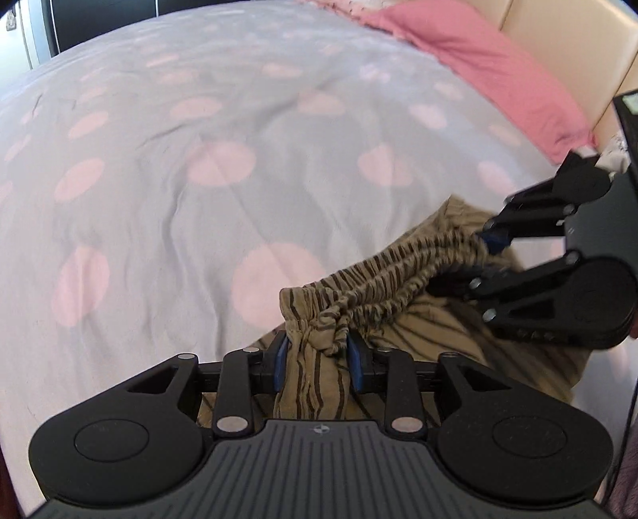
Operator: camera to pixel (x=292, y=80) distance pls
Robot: 15.4 in
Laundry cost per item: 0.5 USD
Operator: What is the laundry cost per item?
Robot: 0.5 USD
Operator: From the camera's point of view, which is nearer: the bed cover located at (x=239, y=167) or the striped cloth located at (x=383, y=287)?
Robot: the striped cloth
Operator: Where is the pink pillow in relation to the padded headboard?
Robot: The pink pillow is next to the cream headboard, at the far end of the bed.
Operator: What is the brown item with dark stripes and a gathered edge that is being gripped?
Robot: It is a striped piece of fabric with a gathered, elastic-looking edge, probably a garment.
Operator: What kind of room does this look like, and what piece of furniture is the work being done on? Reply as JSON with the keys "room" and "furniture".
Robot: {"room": "bedroom", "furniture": "bed"}
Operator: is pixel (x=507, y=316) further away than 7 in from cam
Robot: no
